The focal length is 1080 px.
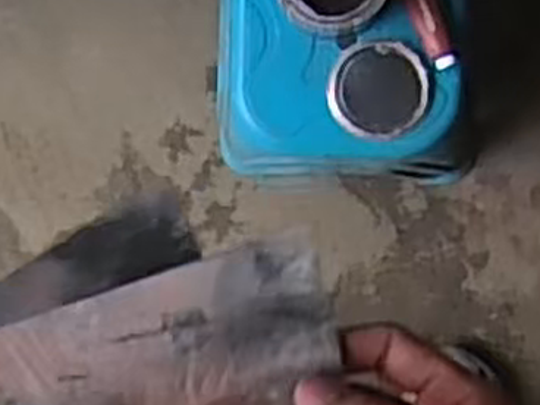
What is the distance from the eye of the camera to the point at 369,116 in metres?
1.048

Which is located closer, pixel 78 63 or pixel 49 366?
pixel 49 366

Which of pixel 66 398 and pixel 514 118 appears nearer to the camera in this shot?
pixel 66 398

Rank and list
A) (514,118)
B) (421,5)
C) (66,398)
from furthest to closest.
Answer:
(514,118) > (421,5) > (66,398)

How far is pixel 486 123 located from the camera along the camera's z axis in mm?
1247

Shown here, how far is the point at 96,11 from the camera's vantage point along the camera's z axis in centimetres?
127.4

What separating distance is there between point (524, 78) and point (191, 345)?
90.7cm

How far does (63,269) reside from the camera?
17.20 inches

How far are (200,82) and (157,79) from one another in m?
0.052

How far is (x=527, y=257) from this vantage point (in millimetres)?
1255

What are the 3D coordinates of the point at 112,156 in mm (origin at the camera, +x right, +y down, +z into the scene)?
(-188, -55, 1275)

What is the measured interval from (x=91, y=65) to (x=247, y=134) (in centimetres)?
29.9

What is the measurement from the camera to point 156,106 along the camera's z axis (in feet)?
4.176

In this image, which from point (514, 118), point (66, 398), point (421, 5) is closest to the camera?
point (66, 398)

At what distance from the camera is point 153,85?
1.272 metres

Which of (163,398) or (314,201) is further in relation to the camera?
(314,201)

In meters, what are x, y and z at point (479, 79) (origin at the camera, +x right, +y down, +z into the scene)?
(0.238, -0.140, 1.237)

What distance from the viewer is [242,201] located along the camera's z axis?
1274 mm

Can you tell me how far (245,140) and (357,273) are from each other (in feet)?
0.901

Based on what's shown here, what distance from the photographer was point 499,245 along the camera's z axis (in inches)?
49.46

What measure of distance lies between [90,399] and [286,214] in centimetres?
86.3

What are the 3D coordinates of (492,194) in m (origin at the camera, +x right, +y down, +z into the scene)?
(0.255, -0.010, 1.253)

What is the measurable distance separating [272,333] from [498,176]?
0.876 meters
